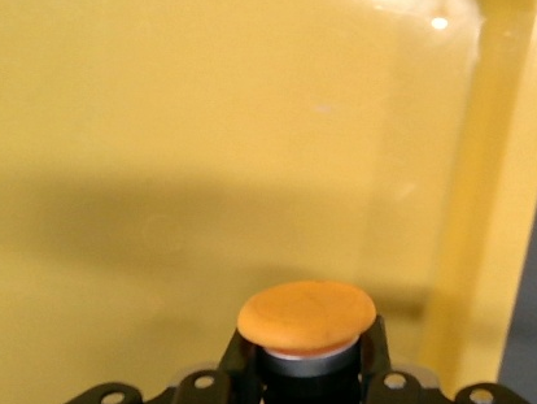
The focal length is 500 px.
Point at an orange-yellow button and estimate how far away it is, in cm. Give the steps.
Position in the image: (297, 317)
Edges: (239, 318), (375, 318)
Span in pixels = 375 - 239 = 136 px
Real span ≈ 3.8 cm
Distance = focal length * real span / span in pixels = 500 * 3.8 / 136 = 14.0 cm
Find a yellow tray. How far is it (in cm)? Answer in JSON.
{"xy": [210, 81], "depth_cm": 19.2}
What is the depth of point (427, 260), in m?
0.20
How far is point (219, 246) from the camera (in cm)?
20.1
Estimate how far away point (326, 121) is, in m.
0.20
